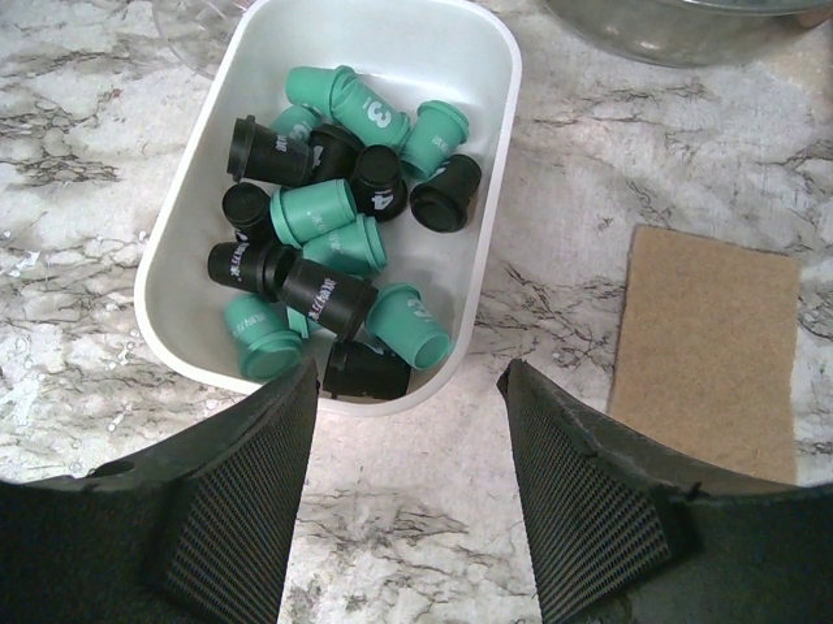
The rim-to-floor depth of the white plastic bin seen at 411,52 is 0.074 meters.
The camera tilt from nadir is 17 degrees.
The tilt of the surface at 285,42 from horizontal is 70 degrees.
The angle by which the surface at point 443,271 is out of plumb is 88 degrees.
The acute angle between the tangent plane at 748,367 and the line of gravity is 89 degrees.
